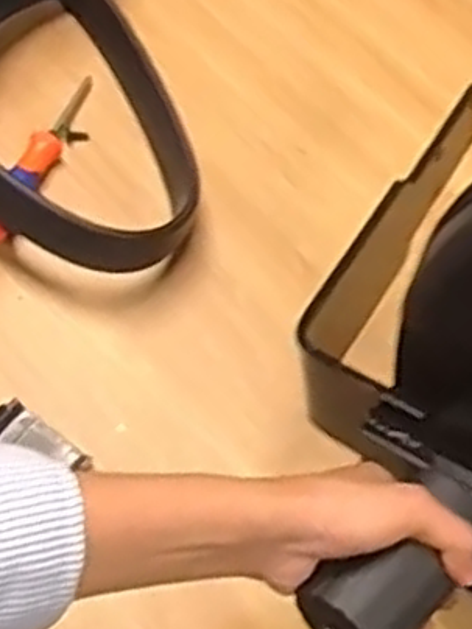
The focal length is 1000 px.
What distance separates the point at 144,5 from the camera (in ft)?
3.008

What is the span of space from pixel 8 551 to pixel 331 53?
0.649 metres

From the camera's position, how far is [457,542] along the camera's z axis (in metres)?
0.500

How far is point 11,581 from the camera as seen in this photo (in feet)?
1.375

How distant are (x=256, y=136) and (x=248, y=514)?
1.523ft

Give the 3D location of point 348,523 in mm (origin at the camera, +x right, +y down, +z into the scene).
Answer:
(53, 100, 485)

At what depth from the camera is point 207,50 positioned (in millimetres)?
908

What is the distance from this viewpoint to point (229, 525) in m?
0.473

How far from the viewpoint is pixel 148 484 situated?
1.537 ft

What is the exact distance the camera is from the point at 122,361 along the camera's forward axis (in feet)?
2.556

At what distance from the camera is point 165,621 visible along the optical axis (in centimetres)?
68.9

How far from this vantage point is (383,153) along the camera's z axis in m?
0.883

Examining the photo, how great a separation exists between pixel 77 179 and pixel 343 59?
278 millimetres

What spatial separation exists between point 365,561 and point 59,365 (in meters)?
0.349

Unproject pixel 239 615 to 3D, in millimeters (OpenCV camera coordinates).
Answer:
(1, 207, 692)

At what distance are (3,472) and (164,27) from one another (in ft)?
1.917

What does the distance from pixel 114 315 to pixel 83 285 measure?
1.39 inches

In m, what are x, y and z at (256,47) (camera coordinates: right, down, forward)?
(0.018, -0.248, 0.925)
